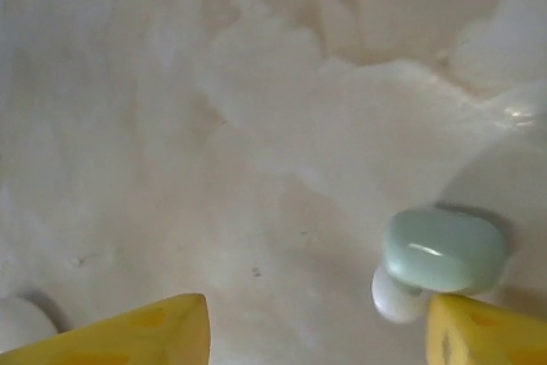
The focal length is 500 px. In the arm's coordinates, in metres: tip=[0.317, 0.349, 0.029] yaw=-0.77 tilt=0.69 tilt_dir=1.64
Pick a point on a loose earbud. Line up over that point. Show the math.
Loose earbud: pixel (444, 249)
Spot straight below the gripper: (358, 293)
Gap right in the image ~ 0.021 m
Gap up in the image ~ 0.013 m
Image right, in the arm's axes = (cos(yaw), sin(yaw)) = (cos(-0.77), sin(-0.77)) = (0.718, -0.696)
Image up, in the arm's axes = (-sin(yaw), cos(yaw)) = (0.696, 0.718)
Move = gap right * image right + gap up * image up = 0.021 * (0.718, -0.696) + 0.013 * (0.696, 0.718) = (0.024, -0.005) m
Goal = tip + move = (0.317, 0.349) + (0.024, -0.005) = (0.341, 0.344) m
Length of the move = sqrt(0.024**2 + (-0.005)**2) = 0.025 m
Lined up before moving (within 0.02 m)? 0.025 >= 0.02, so no
